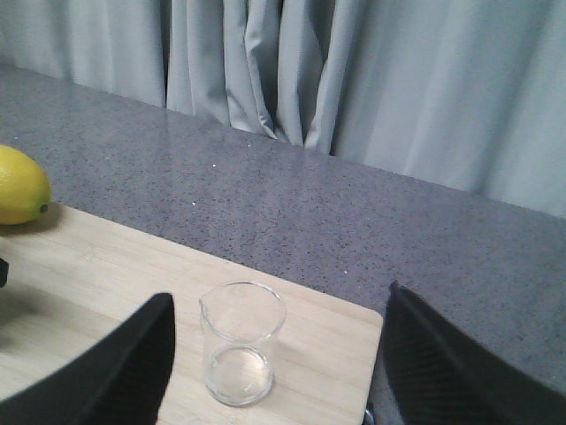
For the next grasp on the yellow lemon, shift left or shift right?
Answer: left
Looking down the gripper's axis, how far ahead of the tips is the yellow lemon, in inches? Digits only.
Answer: 9.5
